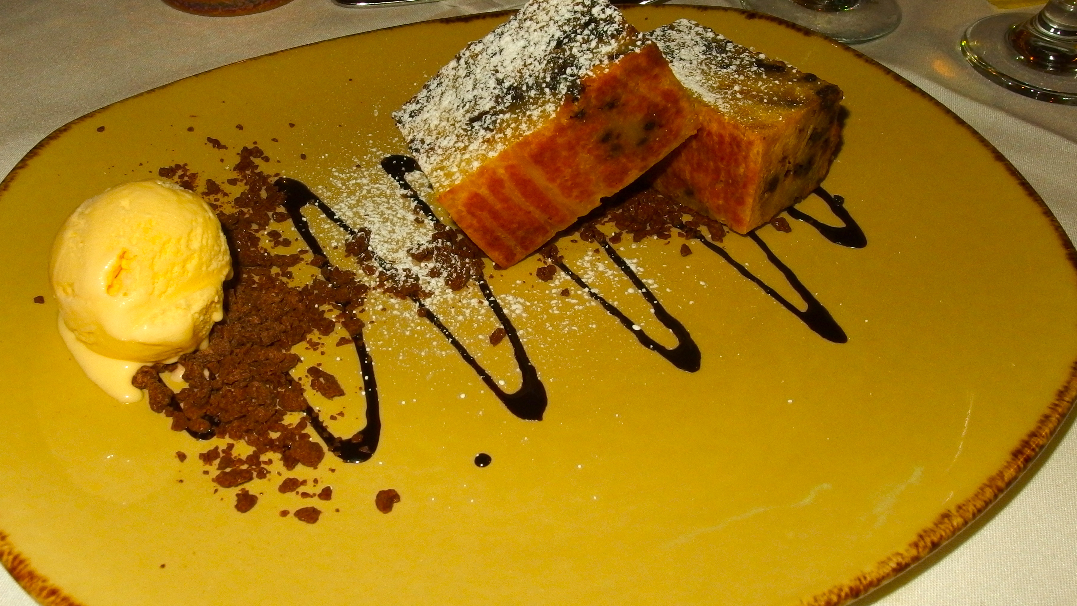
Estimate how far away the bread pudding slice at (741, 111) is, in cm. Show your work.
Endpoints: (742, 44), (742, 233)
Actual size ~ 6.7 cm
Apparent size = 233 - 44 = 189 px
Focal length ~ 960 px
Depth = focal length * actual size / apparent size = 960 * 6.7 / 189 = 34.0 cm
